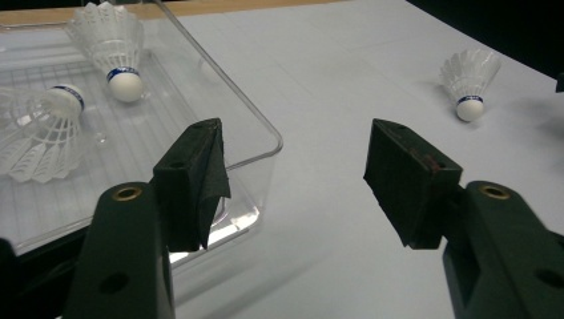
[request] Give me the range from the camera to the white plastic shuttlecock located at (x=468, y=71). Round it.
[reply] Roughly 33 centimeters.
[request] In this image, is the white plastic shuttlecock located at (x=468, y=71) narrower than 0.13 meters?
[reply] yep
